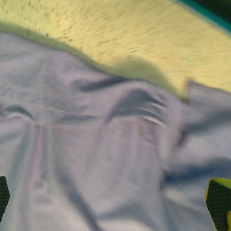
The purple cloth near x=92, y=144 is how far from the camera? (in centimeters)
23.9 centimeters
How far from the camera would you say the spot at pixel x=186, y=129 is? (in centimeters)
27.7 centimeters
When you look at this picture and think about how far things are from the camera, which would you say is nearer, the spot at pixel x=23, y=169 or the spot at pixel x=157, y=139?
the spot at pixel x=23, y=169
